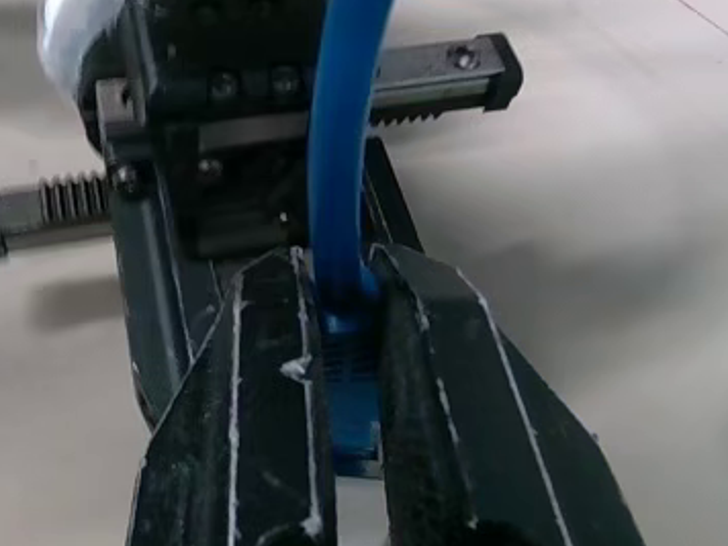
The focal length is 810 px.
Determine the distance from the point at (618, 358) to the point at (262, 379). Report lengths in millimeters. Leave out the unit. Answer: 116
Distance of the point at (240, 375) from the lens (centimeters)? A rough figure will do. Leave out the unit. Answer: 7
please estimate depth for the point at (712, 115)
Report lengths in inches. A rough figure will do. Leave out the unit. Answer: 9
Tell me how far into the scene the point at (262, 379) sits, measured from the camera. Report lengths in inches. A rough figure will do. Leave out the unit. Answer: 3
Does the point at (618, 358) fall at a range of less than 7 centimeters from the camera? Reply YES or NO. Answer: NO
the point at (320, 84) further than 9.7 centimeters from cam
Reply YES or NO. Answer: NO
